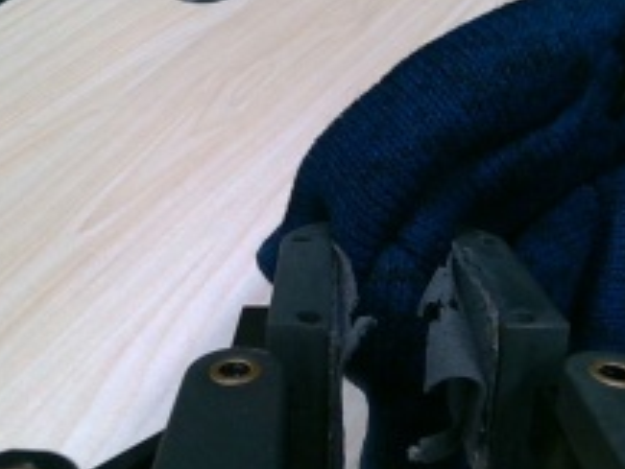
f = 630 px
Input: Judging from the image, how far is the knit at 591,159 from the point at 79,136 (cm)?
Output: 26.5 cm
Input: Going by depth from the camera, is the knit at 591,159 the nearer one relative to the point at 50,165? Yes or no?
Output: Yes
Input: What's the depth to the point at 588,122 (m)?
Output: 0.116 m
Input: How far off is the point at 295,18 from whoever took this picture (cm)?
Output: 36.0 cm
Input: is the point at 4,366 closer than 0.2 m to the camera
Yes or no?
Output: No
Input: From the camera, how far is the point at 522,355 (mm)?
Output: 72 mm
